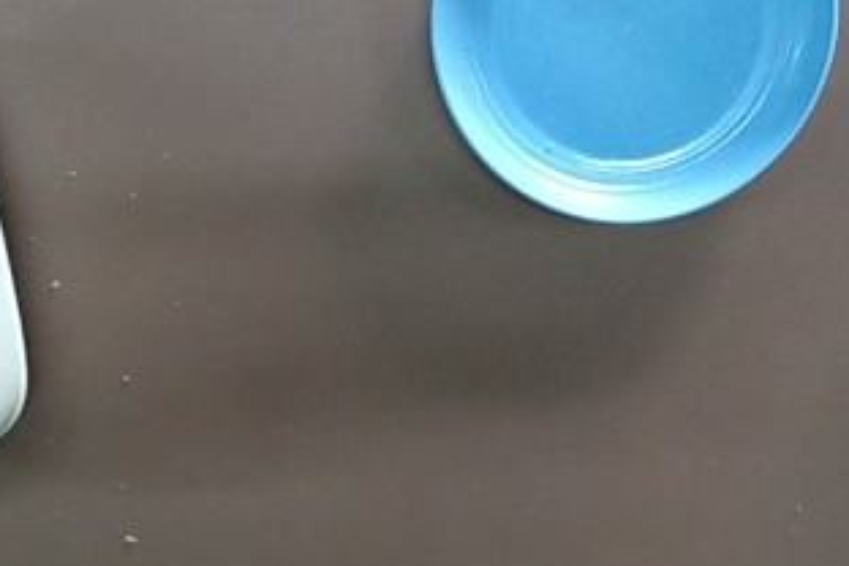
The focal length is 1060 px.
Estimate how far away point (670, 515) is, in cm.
61.8
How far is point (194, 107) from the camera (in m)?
0.542
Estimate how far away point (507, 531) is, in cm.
61.8
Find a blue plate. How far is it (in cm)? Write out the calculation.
Position in the image: (632, 12)
Opposite edges: (434, 14), (836, 14)
Span in pixels = 836 - 434 = 402 px
Actual span: about 19.6 cm
Distance from the camera = focal length * actual span / span in pixels = 1060 * 19.6 / 402 = 51.7 cm
